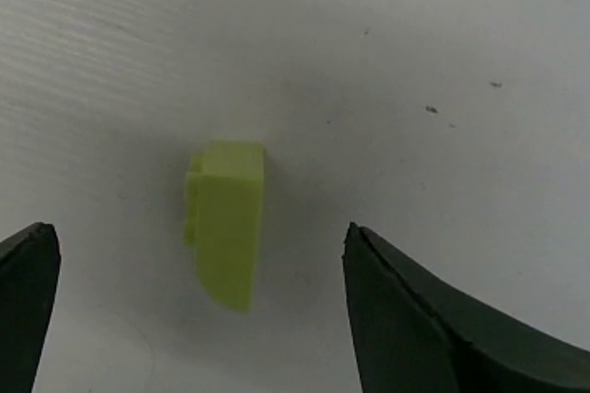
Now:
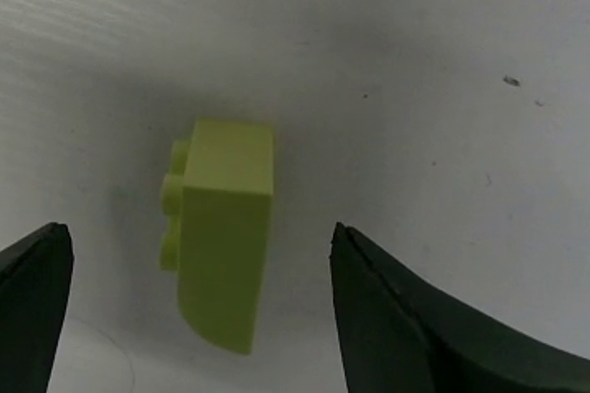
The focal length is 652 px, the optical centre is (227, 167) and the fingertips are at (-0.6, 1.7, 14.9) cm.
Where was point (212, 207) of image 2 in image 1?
[221, 192]
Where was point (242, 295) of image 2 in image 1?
[243, 262]
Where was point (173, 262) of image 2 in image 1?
[192, 240]
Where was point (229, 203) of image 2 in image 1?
[233, 187]
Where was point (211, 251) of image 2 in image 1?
[220, 225]
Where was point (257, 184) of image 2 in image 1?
[253, 175]
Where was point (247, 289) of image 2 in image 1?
[246, 257]
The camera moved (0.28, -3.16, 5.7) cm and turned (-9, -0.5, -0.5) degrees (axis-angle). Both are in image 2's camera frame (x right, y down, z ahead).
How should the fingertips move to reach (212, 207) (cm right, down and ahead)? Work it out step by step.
In image 1: (221, 192)
Lens distortion: small
Corrected for the turn = (221, 192) rotated by (9, 0.5, 0.5) degrees = (227, 89)
Parallax in y = 89 − 207 = -118 px
Pixels from centre = 89 − 167 = -78 px
Depth = (focal length × move down − pixels from centre × move ahead) ÷ parallax = (652 × (-3.16) − (-78) × 5.7) ÷ (-118) = (-2060.32 − (-444.6)) ÷ (-118) = -1615.72 ÷ (-118) = 13.7 cm
Right of the camera = (x − centre x) × depth ÷ focal length = (212 − 227) × 13.7 ÷ 652 = -0.3 cm
Down from the camera = (y − centre y) × depth ÷ focal length = (207 − 167) × 13.7 ÷ 652 = 0.8 cm
From the fingertips = (right, down, depth) − fingertips = (-0.3, 0.8, 13.7) − (-0.6, 1.7, 14.9) = (0.3, -0.9, -1.2) cm
Between the fingers? maybe
